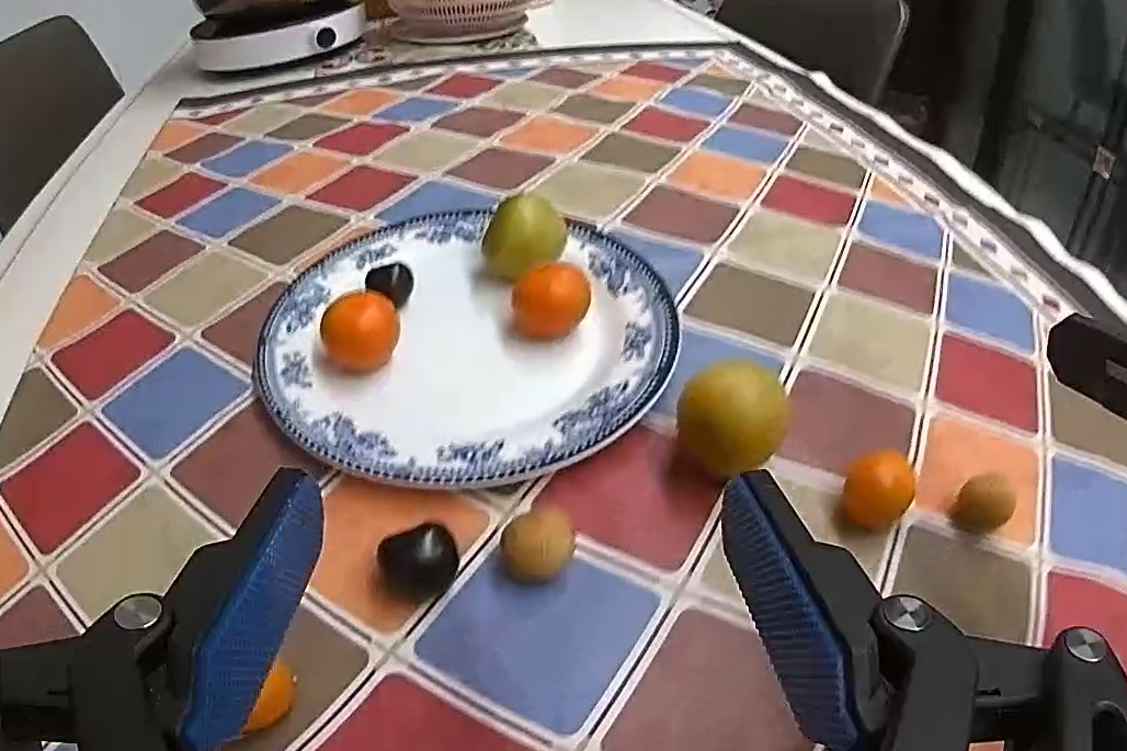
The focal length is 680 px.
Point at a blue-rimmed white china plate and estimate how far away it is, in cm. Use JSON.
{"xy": [470, 427], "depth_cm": 29.9}
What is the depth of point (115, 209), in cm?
50.9
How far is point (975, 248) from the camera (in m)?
0.421
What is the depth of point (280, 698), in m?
0.187
